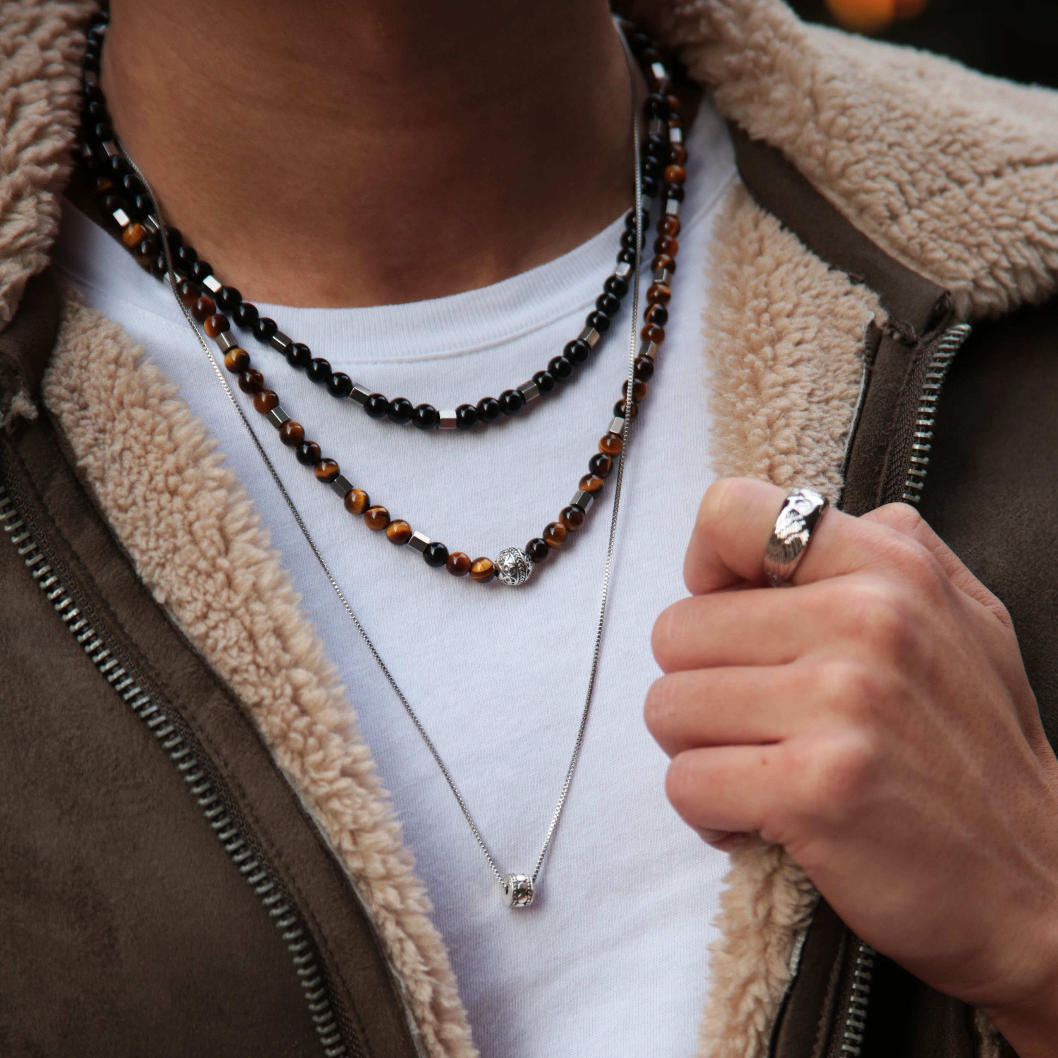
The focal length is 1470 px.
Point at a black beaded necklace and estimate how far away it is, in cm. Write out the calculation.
Location: (425, 417)
Opposite edges: (104, 214), (650, 370)
Size in the image = √((650 − 104)² + (370 − 214)²) = 568 px
Physical size ≈ 13.9 cm
Depth = focal length × physical size ÷ size in the image = 1470 × 13.9 ÷ 568 = 36.0 cm
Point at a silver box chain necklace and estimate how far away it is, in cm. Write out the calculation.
Location: (506, 881)
Opposite edges: (119, 145), (531, 900)
Size in the image = √((531 − 119)² + (900 − 145)²) = 860 px
Physical size ≈ 19.0 cm
Depth = focal length × physical size ÷ size in the image = 1470 × 19.0 ÷ 860 = 32.5 cm
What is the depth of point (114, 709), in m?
0.313
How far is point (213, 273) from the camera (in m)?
0.362
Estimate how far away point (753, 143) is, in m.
0.398
